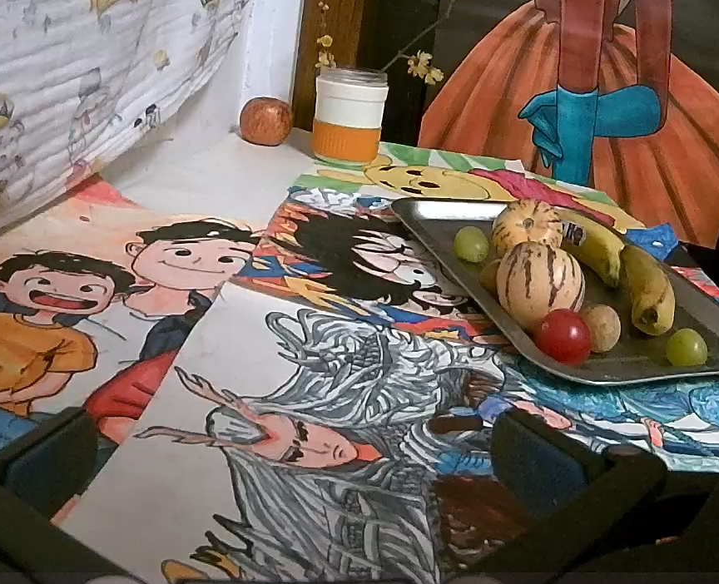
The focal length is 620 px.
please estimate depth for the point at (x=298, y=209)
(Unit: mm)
490 mm.
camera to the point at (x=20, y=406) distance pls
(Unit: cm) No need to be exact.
20 cm.
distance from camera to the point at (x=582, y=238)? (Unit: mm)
469 mm.
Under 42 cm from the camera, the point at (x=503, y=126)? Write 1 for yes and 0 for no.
0
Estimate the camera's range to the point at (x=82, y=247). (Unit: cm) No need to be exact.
35 cm.
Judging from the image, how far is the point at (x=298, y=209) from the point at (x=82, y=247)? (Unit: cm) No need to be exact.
19 cm.
